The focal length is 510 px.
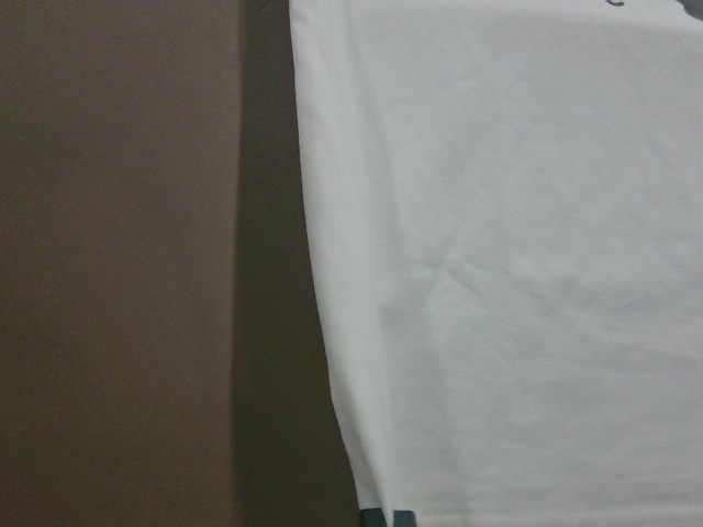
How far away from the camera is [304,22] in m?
0.231

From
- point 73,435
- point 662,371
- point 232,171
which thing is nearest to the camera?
point 73,435

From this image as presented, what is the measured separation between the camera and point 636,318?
237 millimetres

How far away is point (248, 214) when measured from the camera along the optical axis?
0.210m

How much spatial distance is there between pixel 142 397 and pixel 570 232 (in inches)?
7.77

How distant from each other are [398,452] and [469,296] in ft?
0.236

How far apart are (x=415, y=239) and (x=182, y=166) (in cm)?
10.2

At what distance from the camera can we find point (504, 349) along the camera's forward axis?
221 mm

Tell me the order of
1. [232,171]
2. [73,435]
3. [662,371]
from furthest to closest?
[662,371], [232,171], [73,435]

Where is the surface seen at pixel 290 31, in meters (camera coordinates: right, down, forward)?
(-0.028, -0.106, 0.229)

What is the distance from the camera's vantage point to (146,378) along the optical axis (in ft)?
0.627

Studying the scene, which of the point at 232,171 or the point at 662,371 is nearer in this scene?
the point at 232,171

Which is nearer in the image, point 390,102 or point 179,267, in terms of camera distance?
point 179,267

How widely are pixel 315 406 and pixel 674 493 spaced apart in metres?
0.166

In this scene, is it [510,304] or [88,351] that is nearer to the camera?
[88,351]

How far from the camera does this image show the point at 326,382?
20.4cm

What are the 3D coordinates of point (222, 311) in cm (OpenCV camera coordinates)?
(-5.1, 1.8, 20.1)

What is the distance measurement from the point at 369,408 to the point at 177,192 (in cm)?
11.4

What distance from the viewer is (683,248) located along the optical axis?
25.0 centimetres

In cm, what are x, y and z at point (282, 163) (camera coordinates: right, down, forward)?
(-2.9, -4.4, 21.7)

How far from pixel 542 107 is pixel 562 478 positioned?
170 mm

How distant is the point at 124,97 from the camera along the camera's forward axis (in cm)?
20.9

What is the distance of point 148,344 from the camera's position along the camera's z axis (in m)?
0.193
